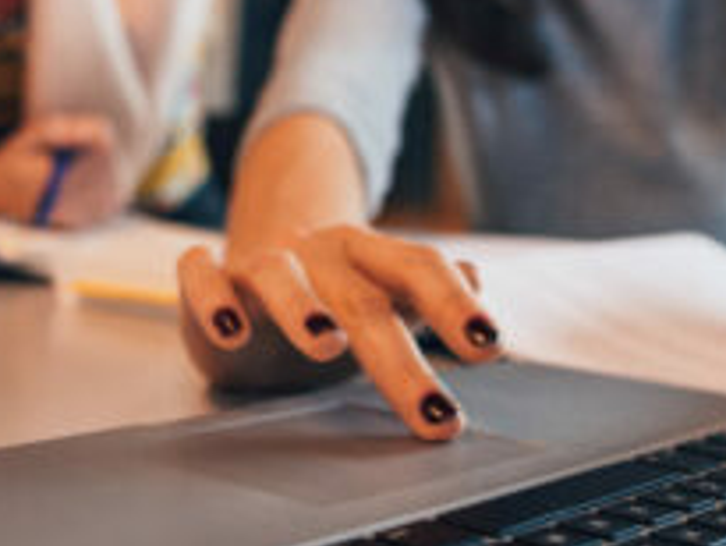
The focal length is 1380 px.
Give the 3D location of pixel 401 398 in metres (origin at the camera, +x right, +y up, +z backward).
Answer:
(0.01, -0.04, -0.47)

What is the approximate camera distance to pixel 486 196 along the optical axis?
50.7 inches

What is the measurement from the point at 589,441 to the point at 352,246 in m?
0.13

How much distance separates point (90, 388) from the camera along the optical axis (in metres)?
0.57

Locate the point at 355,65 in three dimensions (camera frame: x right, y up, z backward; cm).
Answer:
(-1, 14, -94)

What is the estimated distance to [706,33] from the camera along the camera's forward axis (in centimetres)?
113

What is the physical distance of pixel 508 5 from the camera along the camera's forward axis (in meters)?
1.10

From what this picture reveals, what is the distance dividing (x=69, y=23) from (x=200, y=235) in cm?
31

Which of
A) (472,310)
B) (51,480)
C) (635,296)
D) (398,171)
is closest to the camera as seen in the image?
(51,480)

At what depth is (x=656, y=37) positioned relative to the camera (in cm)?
113

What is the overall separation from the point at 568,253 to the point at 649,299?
0.07 metres

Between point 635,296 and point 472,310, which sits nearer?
point 472,310

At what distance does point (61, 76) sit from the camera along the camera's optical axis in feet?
4.09

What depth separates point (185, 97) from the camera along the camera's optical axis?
152 cm

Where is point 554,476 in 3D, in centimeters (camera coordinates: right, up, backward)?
(5, -6, -41)

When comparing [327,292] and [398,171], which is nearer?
[327,292]

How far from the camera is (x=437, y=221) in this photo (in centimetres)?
316

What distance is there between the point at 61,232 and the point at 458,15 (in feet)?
1.15

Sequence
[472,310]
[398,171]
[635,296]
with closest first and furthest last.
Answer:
[472,310]
[635,296]
[398,171]

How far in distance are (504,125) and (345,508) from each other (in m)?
0.88

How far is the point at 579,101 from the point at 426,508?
33.1 inches

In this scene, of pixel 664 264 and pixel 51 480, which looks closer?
pixel 51 480

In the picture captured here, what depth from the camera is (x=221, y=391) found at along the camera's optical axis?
58cm
